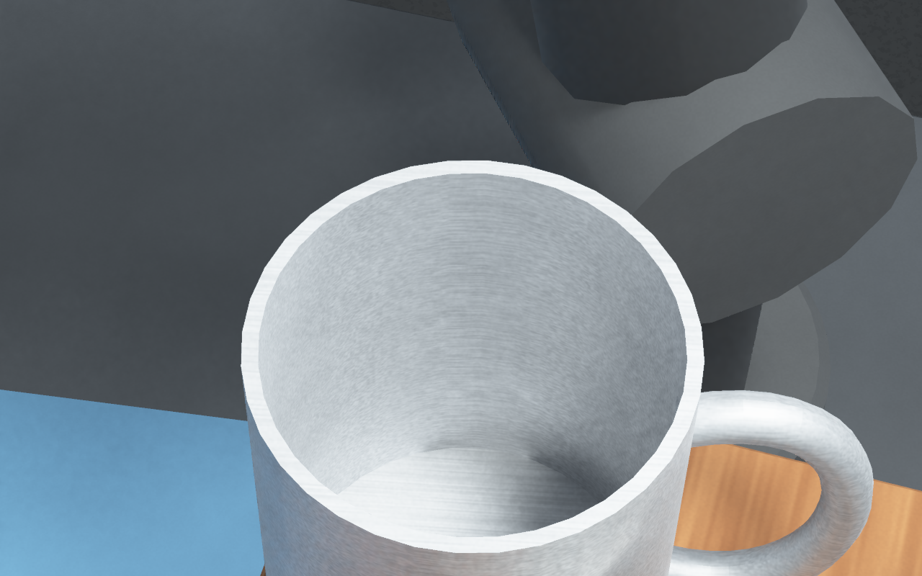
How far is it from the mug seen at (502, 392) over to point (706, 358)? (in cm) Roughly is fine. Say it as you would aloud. twenty centimetres
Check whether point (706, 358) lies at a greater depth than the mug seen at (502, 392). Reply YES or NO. YES
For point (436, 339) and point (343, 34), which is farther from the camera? point (343, 34)
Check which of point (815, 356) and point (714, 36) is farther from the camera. point (815, 356)
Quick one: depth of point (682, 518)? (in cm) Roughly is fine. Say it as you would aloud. fifty-five centimetres
